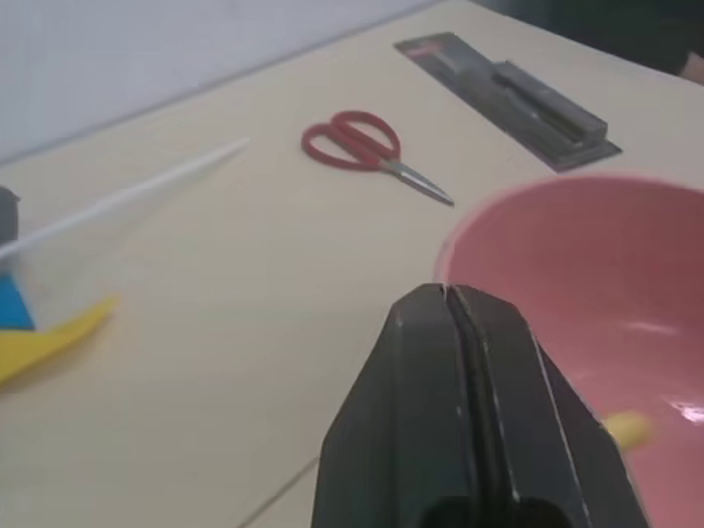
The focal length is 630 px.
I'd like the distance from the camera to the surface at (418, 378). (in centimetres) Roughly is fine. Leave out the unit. 7
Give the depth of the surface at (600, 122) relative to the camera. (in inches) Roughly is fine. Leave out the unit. 24
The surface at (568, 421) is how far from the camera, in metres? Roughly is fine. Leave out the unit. 0.06
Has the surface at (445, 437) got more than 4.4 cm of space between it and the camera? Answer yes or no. yes
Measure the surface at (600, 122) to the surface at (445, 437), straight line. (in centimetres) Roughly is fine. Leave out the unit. 63
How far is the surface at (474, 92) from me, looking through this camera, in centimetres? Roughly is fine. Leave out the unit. 68
